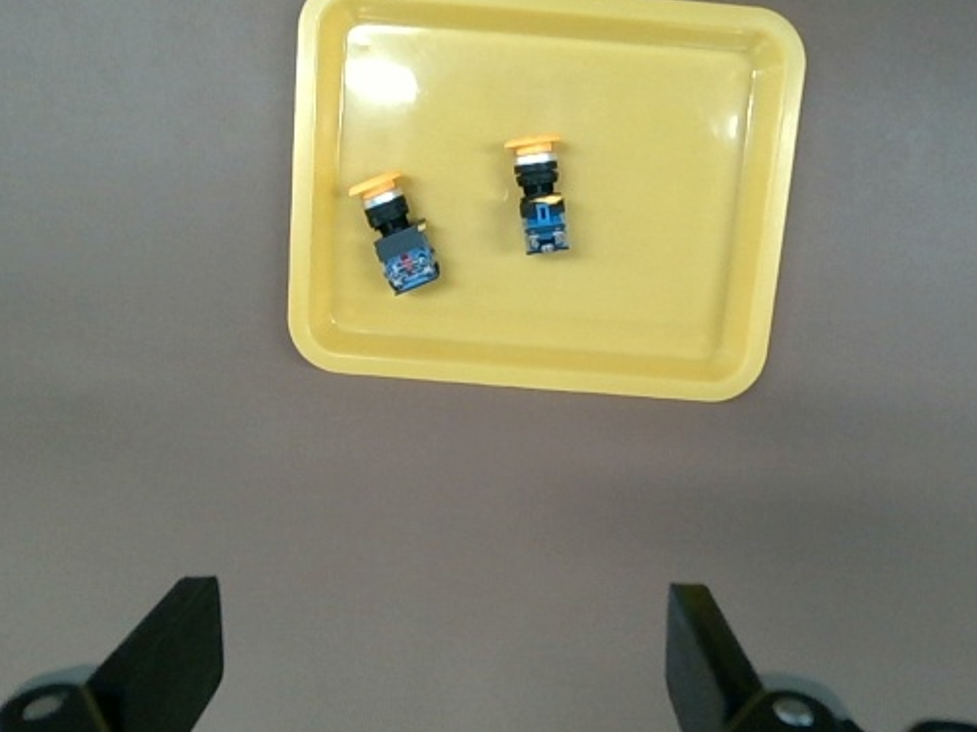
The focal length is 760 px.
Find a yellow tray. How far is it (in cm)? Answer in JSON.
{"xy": [673, 99], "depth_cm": 52.5}
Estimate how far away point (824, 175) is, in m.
0.532
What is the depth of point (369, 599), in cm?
58.7
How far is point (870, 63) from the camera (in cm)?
52.0
